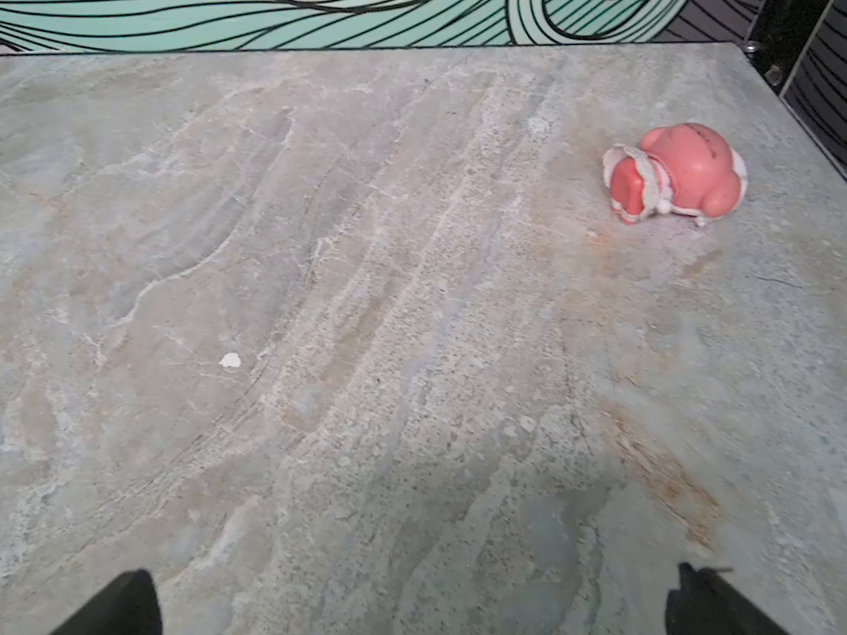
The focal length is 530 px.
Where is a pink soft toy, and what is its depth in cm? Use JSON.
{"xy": [684, 169], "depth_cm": 26.4}
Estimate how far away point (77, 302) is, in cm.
23.7
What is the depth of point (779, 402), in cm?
21.3
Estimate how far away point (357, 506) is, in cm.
18.3
